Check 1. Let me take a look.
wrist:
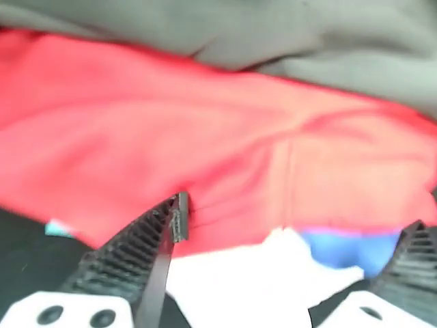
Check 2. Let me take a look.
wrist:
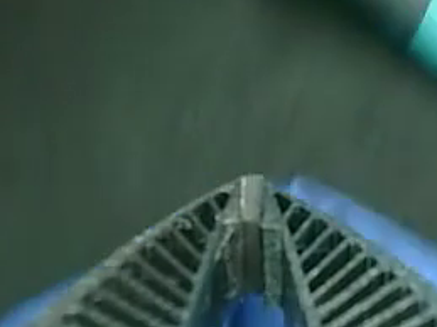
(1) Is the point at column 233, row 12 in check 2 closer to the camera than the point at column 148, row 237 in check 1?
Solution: no
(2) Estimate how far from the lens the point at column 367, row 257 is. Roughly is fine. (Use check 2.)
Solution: 4 inches
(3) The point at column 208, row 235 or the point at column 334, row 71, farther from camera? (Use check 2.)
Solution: the point at column 334, row 71
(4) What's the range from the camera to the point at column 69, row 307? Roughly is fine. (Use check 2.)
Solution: 4 inches
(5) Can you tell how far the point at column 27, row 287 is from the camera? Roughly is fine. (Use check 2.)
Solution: 9 inches
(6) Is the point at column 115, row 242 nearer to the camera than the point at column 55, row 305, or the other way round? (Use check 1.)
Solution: the point at column 55, row 305
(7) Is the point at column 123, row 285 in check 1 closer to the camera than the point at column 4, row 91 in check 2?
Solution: yes
